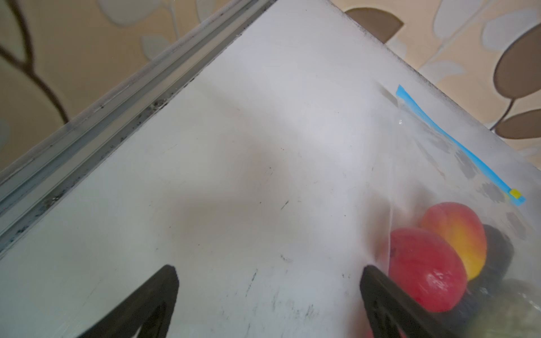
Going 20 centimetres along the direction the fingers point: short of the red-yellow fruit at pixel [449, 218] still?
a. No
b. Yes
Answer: a
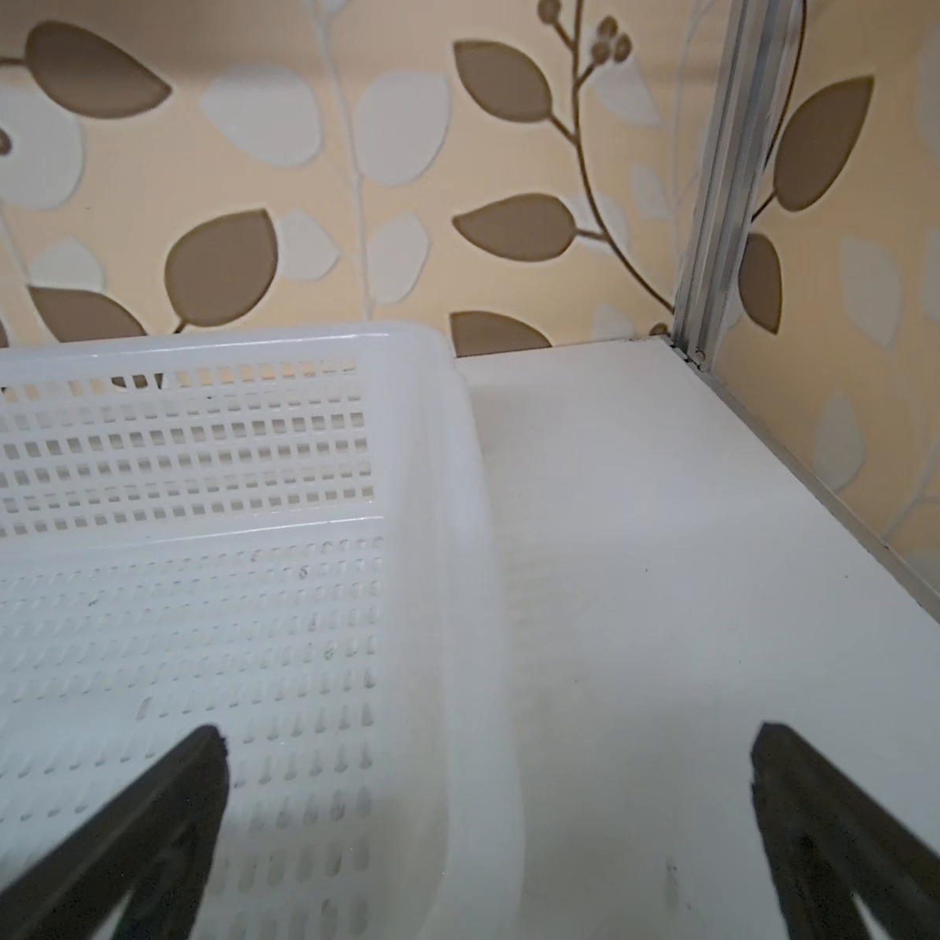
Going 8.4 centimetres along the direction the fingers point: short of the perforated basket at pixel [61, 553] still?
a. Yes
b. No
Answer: a
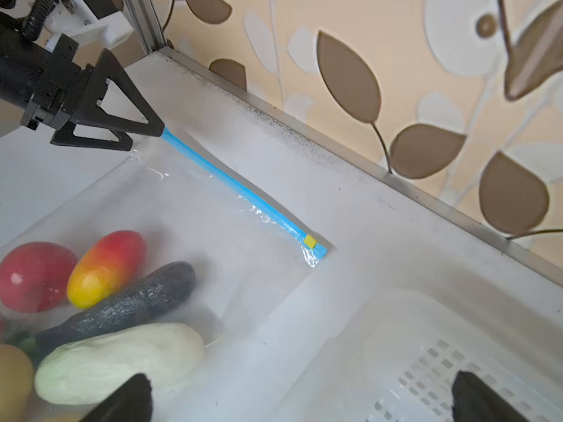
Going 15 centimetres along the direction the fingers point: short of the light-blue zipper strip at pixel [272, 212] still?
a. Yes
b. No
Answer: a
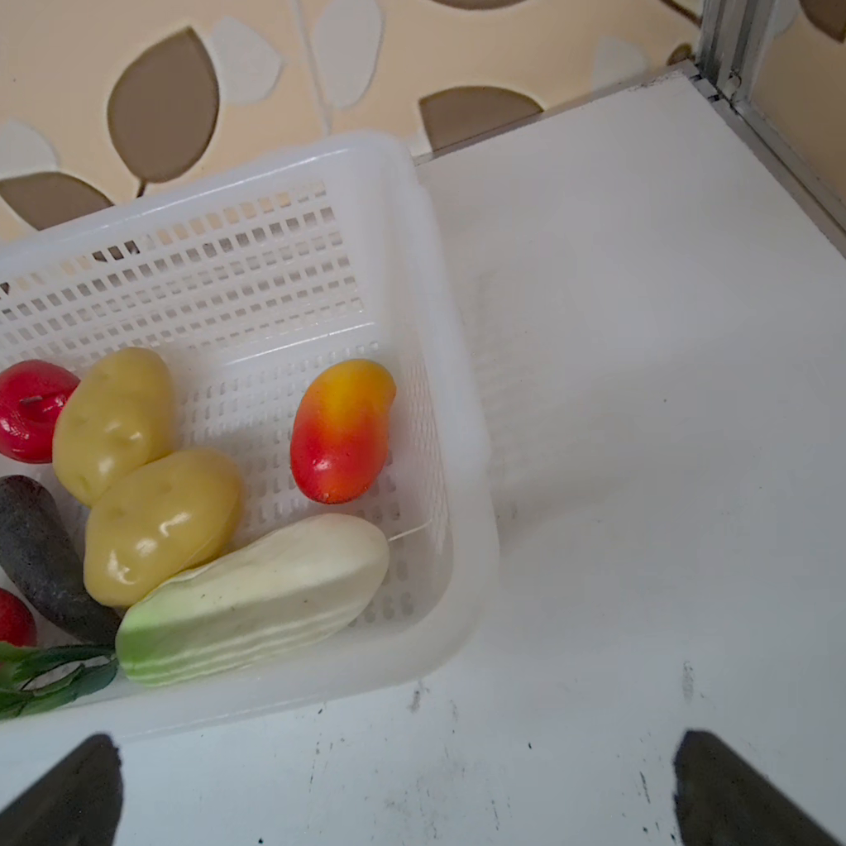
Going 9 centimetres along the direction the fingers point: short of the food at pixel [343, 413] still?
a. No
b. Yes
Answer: b
